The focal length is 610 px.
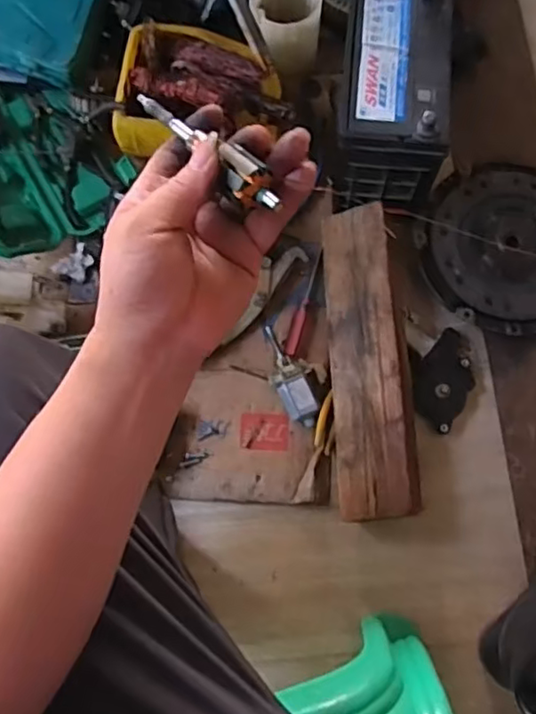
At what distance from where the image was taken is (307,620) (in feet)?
2.461

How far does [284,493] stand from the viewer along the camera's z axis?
779 mm

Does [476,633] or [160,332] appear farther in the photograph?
[476,633]

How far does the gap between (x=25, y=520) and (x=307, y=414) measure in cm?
49.3

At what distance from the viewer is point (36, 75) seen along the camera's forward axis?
88.1 cm

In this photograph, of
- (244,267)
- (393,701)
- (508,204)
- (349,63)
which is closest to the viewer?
(244,267)

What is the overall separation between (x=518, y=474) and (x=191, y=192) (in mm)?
645

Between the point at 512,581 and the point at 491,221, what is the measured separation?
46.4 cm

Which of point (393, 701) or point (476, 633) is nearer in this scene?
point (393, 701)

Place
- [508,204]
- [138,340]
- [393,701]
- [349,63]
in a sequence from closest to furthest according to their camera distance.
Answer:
1. [138,340]
2. [393,701]
3. [349,63]
4. [508,204]

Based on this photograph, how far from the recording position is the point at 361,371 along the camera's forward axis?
2.484 ft

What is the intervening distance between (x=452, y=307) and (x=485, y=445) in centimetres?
18.5

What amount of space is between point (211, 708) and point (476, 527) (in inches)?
18.95

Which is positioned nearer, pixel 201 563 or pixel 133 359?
pixel 133 359

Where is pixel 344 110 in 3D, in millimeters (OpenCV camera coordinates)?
(89, -288, 702)

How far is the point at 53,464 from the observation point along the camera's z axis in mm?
313

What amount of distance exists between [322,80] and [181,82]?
26.3cm

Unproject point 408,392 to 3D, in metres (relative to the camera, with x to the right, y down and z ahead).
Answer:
(0.174, 0.044, 0.757)

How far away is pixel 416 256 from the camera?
2.707ft

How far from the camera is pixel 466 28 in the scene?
2.974 ft

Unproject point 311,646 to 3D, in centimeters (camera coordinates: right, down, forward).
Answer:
(5.2, 34.4, 74.1)

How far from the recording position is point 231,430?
807 millimetres

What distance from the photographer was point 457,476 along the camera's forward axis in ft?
2.551
